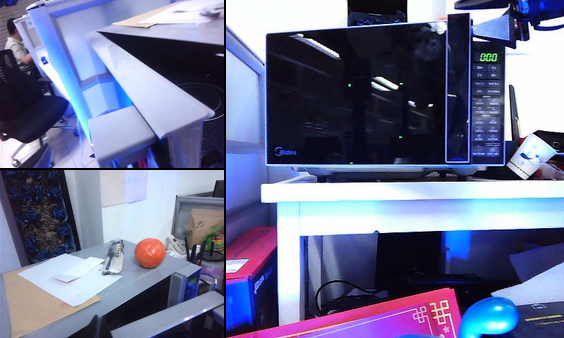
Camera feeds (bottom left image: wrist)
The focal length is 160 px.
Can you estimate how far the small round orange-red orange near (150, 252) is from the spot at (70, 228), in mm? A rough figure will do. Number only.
398
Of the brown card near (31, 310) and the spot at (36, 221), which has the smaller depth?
brown card near (31, 310)
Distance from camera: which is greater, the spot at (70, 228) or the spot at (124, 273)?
spot at (70, 228)
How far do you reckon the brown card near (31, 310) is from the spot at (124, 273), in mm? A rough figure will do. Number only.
205
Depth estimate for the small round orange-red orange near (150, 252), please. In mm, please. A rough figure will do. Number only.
367
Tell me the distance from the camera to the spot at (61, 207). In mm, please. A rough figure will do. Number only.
635
